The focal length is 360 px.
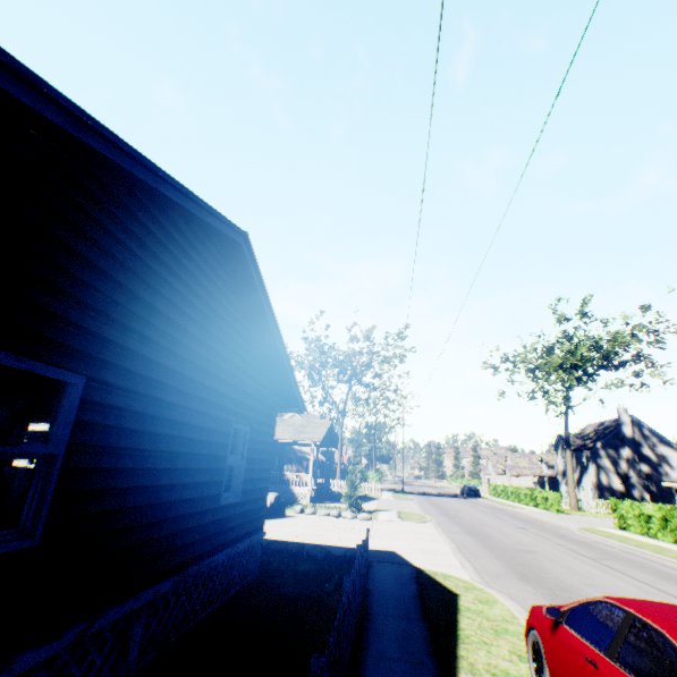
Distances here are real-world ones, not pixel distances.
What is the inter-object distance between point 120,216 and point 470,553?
15.3 m

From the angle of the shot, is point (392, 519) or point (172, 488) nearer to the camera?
point (172, 488)

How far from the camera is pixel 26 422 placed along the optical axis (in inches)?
446

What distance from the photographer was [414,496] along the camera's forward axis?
4311cm

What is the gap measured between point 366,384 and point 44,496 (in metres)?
39.7

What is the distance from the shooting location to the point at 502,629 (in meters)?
6.87

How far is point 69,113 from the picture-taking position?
2974 millimetres

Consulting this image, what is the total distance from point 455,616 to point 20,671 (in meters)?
7.24

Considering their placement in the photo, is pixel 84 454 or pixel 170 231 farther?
pixel 170 231

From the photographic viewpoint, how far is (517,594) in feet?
30.5

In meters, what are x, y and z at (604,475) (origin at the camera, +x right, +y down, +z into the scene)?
(32.30, 16.72, 44.42)

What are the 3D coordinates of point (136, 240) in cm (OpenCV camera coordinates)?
(-257, -123, 458)

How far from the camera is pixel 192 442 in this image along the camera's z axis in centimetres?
596

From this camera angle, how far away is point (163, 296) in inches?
203

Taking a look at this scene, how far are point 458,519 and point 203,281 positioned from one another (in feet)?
78.5

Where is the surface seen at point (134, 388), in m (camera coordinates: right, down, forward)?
(-2.60, 0.64, 4.57)

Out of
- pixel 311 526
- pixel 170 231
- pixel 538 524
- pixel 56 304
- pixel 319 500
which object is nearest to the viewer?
pixel 56 304

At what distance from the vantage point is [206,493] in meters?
6.48

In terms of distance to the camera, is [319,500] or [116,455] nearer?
[116,455]

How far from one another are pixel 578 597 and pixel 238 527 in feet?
29.4

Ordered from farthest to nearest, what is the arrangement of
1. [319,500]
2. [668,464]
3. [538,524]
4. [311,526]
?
[668,464]
[319,500]
[538,524]
[311,526]

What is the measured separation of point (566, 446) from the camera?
130 ft

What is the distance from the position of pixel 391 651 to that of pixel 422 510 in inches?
930
